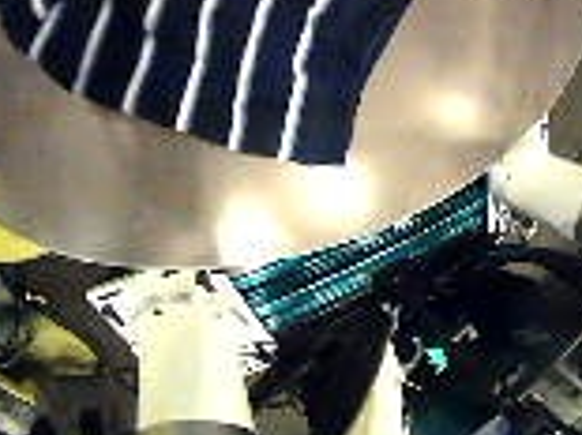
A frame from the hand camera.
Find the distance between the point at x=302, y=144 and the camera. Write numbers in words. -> Fifteen centimetres
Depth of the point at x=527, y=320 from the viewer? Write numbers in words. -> Twenty-six centimetres
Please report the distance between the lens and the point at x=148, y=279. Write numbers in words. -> Twenty-five centimetres
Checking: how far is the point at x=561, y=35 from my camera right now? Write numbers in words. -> Sixteen centimetres
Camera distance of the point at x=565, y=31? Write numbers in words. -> Sixteen centimetres
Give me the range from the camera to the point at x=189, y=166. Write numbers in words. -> Sixteen centimetres
